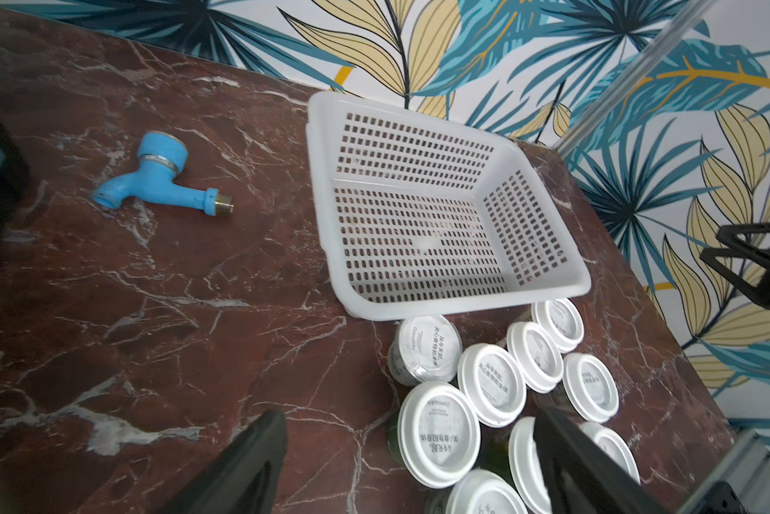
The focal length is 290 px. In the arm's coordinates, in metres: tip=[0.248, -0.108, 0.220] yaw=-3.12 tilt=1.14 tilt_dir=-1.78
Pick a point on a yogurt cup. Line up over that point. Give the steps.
Yogurt cup: pixel (434, 423)
Spot straight below the gripper: (300, 453)
Error right in the image ~ 0.093 m
Error up in the image ~ 0.018 m
Image right, in the arm's axes = (cos(yaw), sin(yaw)) = (cos(-3.12), sin(-3.12)) = (-1.000, -0.022)
Image up, in the arm's axes = (-sin(yaw), cos(yaw)) = (0.022, -1.000)
Move = error right * image right + error up * image up = 0.093 * (-1.000, -0.022) + 0.018 * (0.022, -1.000) = (-0.093, -0.020) m
New position = tip + move = (0.248, -0.108) + (-0.093, -0.020) = (0.155, -0.128) m
Length of the move = sqrt((-0.093)**2 + (-0.020)**2) = 0.095 m
Lined up before the move (within 0.02 m)? 0.095 >= 0.02, so no
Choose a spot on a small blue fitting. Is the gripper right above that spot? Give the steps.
Small blue fitting: pixel (149, 184)
Spot straight below the gripper: (300, 453)
Error right in the image ~ -0.189 m
Error up in the image ~ 0.202 m
Image right, in the arm's axes = (cos(yaw), sin(yaw)) = (cos(-3.12), sin(-3.12)) = (-1.000, -0.022)
Image up, in the arm's axes = (-sin(yaw), cos(yaw)) = (0.022, -1.000)
Move = error right * image right + error up * image up = -0.189 * (-1.000, -0.022) + 0.202 * (0.022, -1.000) = (0.193, -0.198) m
New position = tip + move = (0.248, -0.108) + (0.193, -0.198) = (0.441, -0.306) m
Length of the move = sqrt(0.193**2 + (-0.198)**2) = 0.277 m
Lined up (within 0.02 m)? 0.277 >= 0.02, so no
